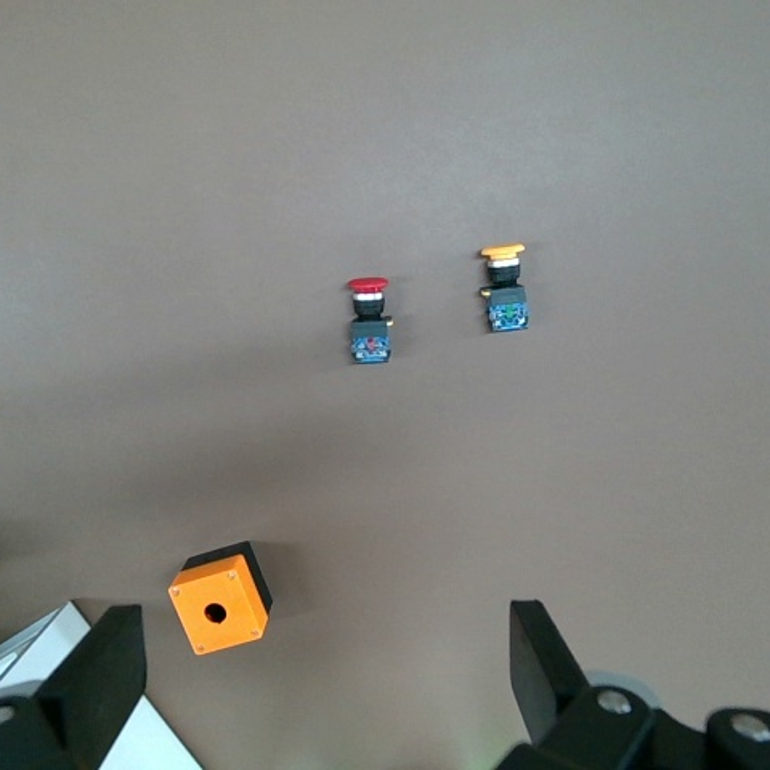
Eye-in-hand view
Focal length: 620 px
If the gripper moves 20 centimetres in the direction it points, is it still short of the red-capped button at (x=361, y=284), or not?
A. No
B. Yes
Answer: B.
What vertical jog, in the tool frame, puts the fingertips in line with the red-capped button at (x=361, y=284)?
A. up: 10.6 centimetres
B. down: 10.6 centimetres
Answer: A.
